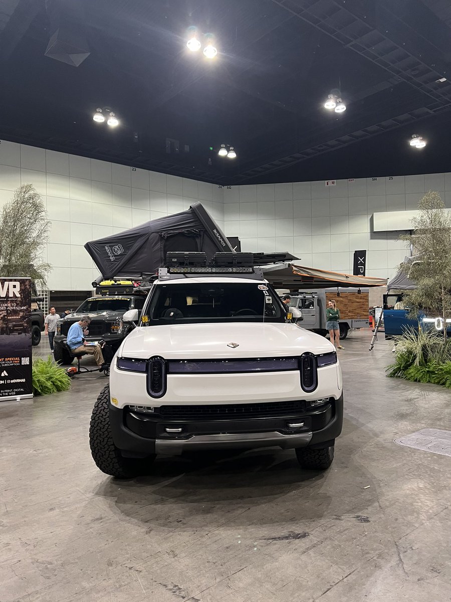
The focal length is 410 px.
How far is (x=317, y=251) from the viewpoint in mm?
30297

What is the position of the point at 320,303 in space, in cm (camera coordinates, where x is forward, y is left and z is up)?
(1630, -375, -9)

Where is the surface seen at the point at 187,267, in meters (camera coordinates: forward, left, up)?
(4.93, 0.45, 0.40)

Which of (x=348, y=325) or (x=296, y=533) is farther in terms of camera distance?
(x=348, y=325)

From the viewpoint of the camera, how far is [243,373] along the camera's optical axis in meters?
2.88

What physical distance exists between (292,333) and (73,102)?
19413 mm

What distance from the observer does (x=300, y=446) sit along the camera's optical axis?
9.60 ft

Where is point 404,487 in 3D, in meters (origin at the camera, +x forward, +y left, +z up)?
(3.24, -1.40, -1.46)

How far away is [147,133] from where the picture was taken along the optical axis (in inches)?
886

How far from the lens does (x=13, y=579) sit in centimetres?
220

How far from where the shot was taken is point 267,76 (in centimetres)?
1639

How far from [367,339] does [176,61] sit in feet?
43.2

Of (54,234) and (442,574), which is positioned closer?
(442,574)

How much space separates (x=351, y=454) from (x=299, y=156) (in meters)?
25.1

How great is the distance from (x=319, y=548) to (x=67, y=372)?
25.2ft

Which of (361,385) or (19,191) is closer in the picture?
(361,385)

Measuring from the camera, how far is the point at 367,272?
29391 mm

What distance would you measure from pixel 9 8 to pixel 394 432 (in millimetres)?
15654

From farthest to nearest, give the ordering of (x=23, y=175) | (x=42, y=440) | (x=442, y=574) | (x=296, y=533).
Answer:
1. (x=23, y=175)
2. (x=42, y=440)
3. (x=296, y=533)
4. (x=442, y=574)

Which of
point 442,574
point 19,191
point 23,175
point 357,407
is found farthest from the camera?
point 23,175

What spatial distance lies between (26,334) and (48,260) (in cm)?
1867

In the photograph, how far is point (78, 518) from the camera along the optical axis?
286 cm

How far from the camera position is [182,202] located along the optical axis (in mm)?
29281
